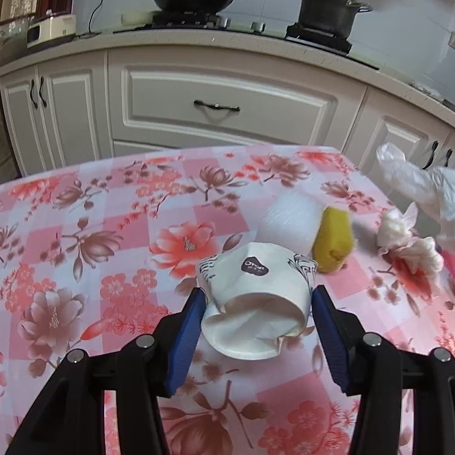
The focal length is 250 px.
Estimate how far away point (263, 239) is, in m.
0.229
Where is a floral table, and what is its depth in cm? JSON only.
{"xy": [58, 249], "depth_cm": 21.5}
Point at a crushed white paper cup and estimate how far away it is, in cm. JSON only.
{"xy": [256, 293], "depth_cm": 10.0}
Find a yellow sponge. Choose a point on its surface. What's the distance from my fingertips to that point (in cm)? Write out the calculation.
Where the fingertips would meet: at (258, 296), depth ≈ 13.1 cm
Yellow sponge: at (333, 245), depth ≈ 23.6 cm
Ahead = object depth − fingertip depth = 23.6 − 13.1 = 10.5 cm
Right of the fingertips ≈ 7.3 cm
Down from the fingertips ≈ -2.2 cm
Straight-line distance = √(ahead² + right² + down²) = √(10.5² + 7.3² + (-2.2)²) = 13.0 cm
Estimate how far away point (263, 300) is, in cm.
10.5
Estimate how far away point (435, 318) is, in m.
0.246
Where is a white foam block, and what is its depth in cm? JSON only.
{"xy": [293, 220], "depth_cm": 22.2}
